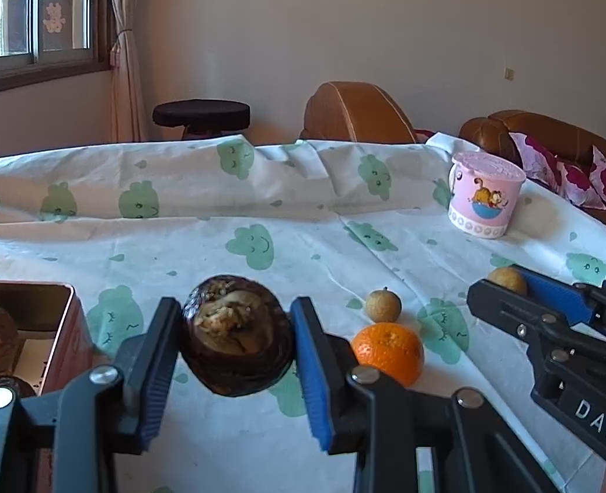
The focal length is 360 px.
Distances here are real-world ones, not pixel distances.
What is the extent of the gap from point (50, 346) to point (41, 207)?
0.204 meters

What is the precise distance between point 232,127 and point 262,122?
0.484 m

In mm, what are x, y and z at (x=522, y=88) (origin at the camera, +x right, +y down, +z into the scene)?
(1880, -1207, 2332)

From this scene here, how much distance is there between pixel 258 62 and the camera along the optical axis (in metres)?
2.214

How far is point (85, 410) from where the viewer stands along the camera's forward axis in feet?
0.190

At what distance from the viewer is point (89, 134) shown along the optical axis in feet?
5.680

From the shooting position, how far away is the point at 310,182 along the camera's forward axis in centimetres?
40.7

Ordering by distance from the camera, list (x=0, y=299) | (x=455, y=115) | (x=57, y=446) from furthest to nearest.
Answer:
(x=455, y=115) → (x=0, y=299) → (x=57, y=446)

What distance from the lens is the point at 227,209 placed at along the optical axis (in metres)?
0.373

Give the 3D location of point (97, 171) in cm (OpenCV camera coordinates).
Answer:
(-22.3, -8.1, 33.7)

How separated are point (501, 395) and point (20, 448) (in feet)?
0.826

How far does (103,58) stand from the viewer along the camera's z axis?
1753 millimetres

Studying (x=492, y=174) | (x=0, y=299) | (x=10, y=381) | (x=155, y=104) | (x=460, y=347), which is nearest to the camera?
(x=10, y=381)

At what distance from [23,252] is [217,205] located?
0.206 m

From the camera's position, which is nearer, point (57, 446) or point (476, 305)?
point (57, 446)

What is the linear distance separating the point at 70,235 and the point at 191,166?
0.154 metres

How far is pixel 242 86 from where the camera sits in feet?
7.510

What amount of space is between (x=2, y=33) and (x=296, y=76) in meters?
1.868

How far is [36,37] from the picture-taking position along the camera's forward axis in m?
1.136

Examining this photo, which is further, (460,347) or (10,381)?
(460,347)

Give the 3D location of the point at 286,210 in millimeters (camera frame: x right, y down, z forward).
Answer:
(-18, -39, 393)

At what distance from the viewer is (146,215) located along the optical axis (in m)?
0.350

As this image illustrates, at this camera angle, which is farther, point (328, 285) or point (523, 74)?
point (523, 74)
